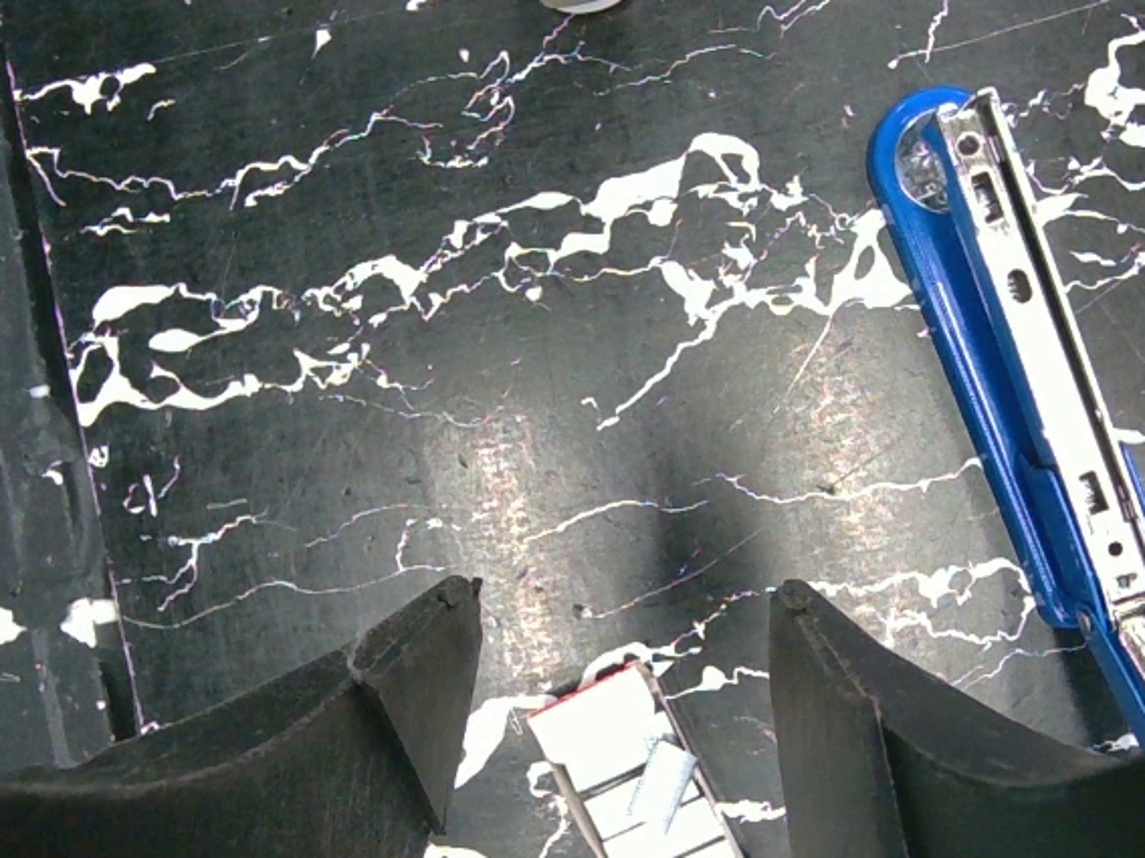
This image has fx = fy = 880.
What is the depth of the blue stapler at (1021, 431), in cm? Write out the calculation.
True span: about 3.4 cm
Edge pixels: (978, 450), (1101, 397)
Span in pixels = sqrt((1101 - 978)^2 + (450 - 397)^2) = 134 px
Depth = focal length * true span / span in pixels = 880 * 3.4 / 134 = 22.3 cm
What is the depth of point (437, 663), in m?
0.12
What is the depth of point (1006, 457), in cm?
24.0
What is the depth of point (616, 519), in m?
0.26
